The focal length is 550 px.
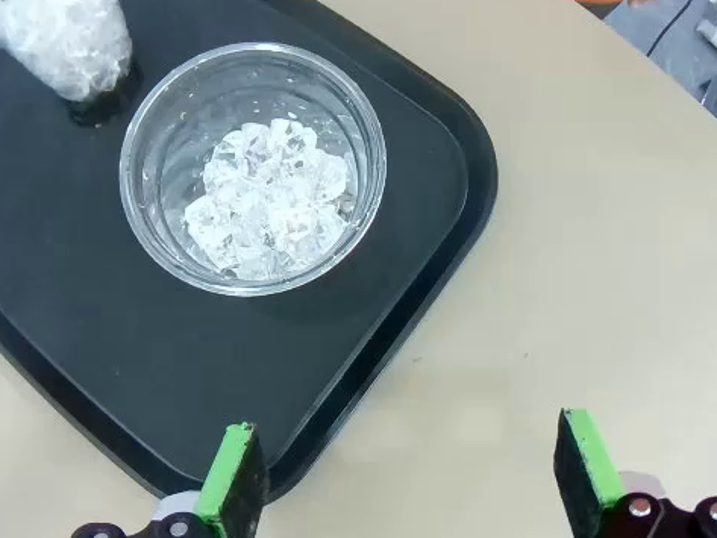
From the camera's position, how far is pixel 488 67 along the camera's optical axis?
29.7 centimetres

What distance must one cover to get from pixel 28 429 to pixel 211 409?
0.118 meters

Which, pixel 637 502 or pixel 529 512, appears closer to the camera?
pixel 637 502

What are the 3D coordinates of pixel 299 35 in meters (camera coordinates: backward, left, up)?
(-0.302, 0.034, 0.136)

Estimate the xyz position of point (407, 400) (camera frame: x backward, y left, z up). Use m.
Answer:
(-0.270, -0.024, -0.066)

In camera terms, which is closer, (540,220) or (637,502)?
(637,502)

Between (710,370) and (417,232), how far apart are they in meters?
0.187

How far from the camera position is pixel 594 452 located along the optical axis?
0.109 m

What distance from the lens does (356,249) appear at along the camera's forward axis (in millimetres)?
281

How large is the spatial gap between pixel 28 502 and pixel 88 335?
111 millimetres

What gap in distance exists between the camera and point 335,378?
0.890ft

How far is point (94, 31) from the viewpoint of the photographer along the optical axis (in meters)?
0.230

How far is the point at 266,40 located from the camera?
0.302 meters

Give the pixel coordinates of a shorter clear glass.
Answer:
(255, 170)

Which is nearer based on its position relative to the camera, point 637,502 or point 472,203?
point 637,502

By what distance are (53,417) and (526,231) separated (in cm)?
28.0

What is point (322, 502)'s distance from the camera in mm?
262

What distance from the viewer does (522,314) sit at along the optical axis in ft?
0.902
